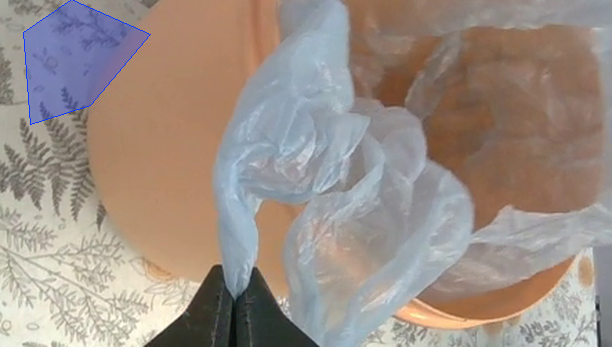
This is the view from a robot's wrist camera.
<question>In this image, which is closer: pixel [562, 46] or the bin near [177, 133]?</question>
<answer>bin near [177, 133]</answer>
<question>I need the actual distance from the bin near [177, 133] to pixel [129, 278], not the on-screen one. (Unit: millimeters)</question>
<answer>172</answer>
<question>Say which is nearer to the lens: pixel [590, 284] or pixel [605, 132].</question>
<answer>pixel [605, 132]</answer>
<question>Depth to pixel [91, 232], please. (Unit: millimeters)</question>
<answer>399</answer>
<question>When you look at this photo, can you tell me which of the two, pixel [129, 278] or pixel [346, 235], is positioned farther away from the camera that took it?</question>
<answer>pixel [129, 278]</answer>
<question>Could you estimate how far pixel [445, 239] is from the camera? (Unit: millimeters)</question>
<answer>176</answer>
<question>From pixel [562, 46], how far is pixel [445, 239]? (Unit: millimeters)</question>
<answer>204</answer>
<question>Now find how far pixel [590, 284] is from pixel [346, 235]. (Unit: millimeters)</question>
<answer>758</answer>
